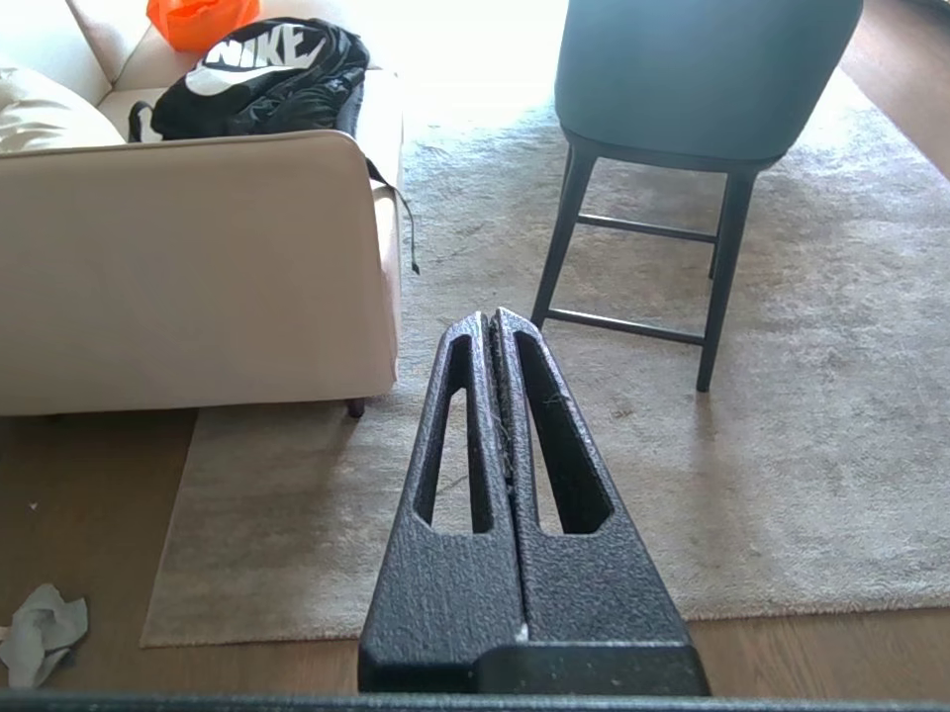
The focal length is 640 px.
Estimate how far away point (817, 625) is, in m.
1.025
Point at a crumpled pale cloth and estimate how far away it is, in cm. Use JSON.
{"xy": [40, 632], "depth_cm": 102.0}
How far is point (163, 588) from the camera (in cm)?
110.1
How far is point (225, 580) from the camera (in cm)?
110.5
